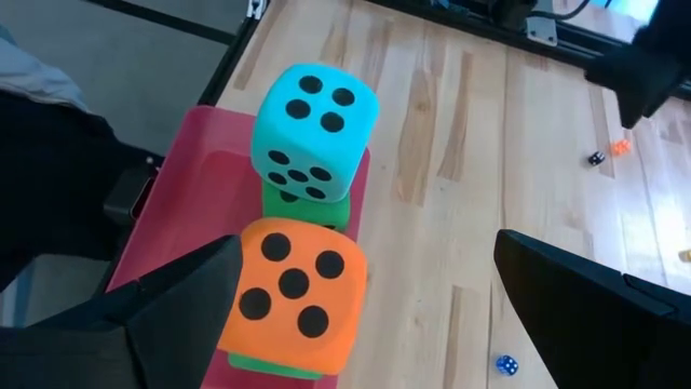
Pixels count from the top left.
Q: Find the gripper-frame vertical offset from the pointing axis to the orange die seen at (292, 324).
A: For the arm to point straight at the orange die seen at (292, 324), its up/down shift in the tool frame is 7.5 cm down.
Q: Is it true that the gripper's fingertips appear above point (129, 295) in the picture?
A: Yes.
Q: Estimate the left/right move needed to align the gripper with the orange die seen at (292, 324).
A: My estimate is 3.8 cm to the left.
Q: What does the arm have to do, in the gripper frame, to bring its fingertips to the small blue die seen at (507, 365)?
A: Shift 15.2 cm to the right, 22.5 cm down and 16.8 cm forward.
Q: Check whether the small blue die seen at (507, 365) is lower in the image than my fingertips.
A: Yes.
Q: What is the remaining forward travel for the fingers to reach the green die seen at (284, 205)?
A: About 18.2 cm.
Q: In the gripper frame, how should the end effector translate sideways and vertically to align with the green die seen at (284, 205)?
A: To center the green die seen at (284, 205) on the tool axis, the gripper moves 6.1 cm to the left and 6.0 cm down.
